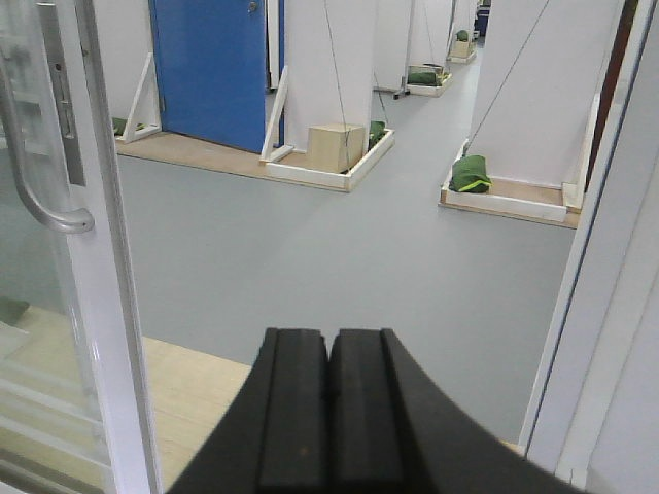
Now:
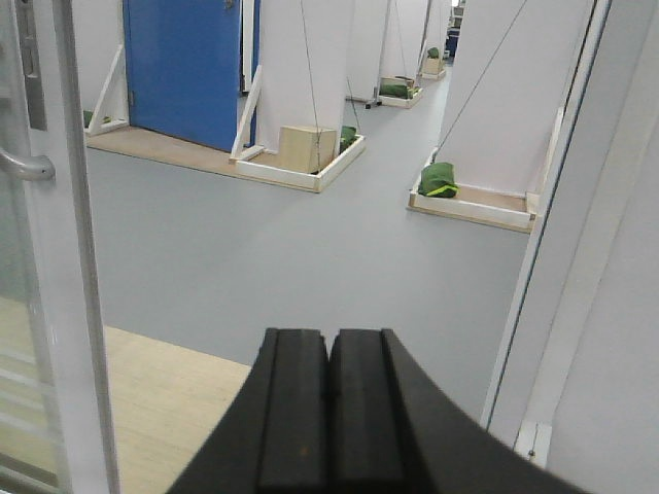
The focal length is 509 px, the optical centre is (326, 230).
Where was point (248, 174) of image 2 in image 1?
[279, 176]
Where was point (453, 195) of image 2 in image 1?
[486, 189]
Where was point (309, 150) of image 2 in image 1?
[338, 150]
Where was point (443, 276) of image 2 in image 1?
[477, 276]
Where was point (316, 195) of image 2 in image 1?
[346, 194]
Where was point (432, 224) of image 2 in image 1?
[465, 221]
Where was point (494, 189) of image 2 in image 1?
[529, 181]
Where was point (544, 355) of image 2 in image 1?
[577, 402]
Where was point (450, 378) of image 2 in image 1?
[486, 384]
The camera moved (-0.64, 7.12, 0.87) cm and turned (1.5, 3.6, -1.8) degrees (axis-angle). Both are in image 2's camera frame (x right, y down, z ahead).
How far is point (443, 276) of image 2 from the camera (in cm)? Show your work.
Match in image 1: (477, 276)
Lens distortion: small
With the camera's turn undone = (477, 276) rotated by (-1.5, -3.6, 1.8) degrees = (441, 293)
Parallax in y = 293 - 276 = 17 px
Pixels from centre = 293 - 230 = 63 px
Depth = (focal length · move down - pixels from centre · move ahead) / parallax = (509 · 7.12 - 63 · 0.87) / 17 = (3624.08 - 54.81) / 17 = 3569.27 / 17 = 210.0 cm
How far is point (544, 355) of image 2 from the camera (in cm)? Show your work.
Match in image 1: (577, 402)
Lens distortion: small
With the camera's turn undone = (577, 402) rotated by (-1.5, -3.6, 1.8) degrees = (535, 419)
Parallax in y = 419 - 355 = 64 px
Pixels from centre = 419 - 230 = 189 px
Depth = (focal length · move down - pixels from centre · move ahead) / parallax = (509 · 7.12 - 189 · 0.87) / 64 = (3624.08 - 164.43) / 64 = 3459.65 / 64 = 54.1 cm
